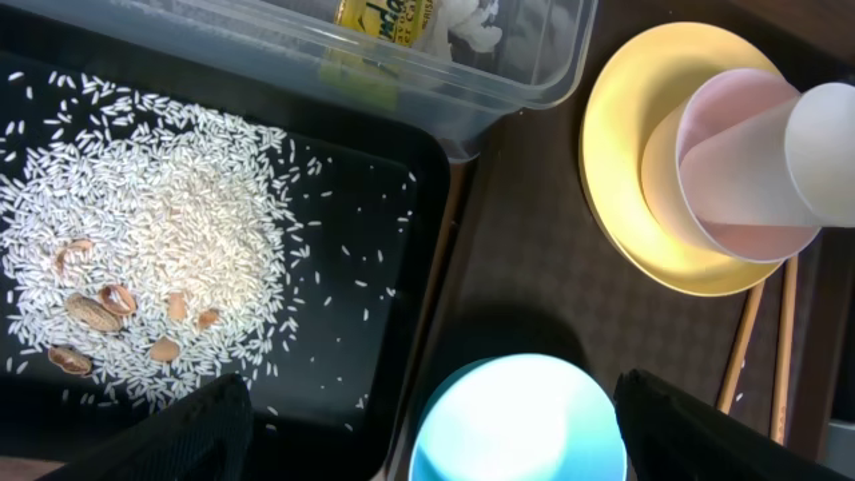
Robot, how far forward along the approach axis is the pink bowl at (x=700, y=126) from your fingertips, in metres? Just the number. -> 0.22
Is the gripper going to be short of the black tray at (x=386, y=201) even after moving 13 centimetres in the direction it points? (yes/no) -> yes
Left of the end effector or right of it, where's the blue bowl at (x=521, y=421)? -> right
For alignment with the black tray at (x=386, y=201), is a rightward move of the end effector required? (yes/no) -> no
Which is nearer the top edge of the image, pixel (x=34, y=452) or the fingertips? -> the fingertips
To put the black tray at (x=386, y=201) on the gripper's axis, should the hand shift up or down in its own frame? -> down
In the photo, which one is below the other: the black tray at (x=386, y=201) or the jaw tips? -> the jaw tips
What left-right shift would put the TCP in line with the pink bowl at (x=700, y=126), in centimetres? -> 18 right
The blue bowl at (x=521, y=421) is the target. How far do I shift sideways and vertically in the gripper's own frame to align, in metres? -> 0.06 right, 0.14 down
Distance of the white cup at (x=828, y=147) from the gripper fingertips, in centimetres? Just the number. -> 26
